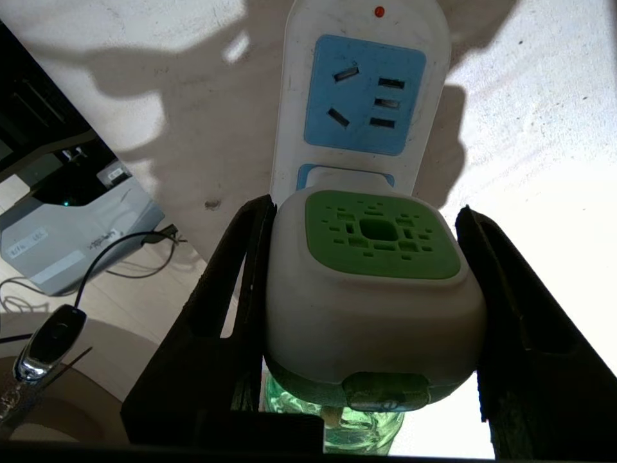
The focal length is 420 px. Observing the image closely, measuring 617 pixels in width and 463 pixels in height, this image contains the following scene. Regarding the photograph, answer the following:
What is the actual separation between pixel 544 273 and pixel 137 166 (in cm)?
20.3

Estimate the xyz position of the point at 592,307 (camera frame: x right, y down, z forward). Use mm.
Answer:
(158, 42, 220)

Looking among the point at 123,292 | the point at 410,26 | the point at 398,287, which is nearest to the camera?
the point at 398,287

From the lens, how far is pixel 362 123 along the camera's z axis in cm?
13.4

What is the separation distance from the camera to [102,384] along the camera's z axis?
1.510m

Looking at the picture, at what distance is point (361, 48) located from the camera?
130 millimetres

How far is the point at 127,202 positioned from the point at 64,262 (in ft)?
0.669

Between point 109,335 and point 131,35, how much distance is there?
4.699ft

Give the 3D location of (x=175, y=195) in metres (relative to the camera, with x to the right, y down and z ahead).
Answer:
(-0.059, -0.016, 0.188)

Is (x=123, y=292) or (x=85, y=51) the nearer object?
(x=85, y=51)

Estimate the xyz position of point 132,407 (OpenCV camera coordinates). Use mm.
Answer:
(-26, 26, 62)

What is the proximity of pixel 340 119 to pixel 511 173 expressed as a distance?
0.309 feet

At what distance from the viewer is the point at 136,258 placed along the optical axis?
48.04 inches

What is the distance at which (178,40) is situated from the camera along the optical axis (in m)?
0.156

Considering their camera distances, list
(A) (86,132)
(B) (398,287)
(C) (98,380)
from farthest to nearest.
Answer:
(C) (98,380) > (A) (86,132) > (B) (398,287)

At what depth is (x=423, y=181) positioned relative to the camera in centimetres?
18.3

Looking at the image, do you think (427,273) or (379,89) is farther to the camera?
(379,89)

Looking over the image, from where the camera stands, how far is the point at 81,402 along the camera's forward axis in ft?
4.847

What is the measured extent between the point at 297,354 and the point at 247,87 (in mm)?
117

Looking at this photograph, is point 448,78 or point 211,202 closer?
point 448,78

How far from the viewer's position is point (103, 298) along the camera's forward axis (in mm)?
1305

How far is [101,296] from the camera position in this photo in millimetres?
1302
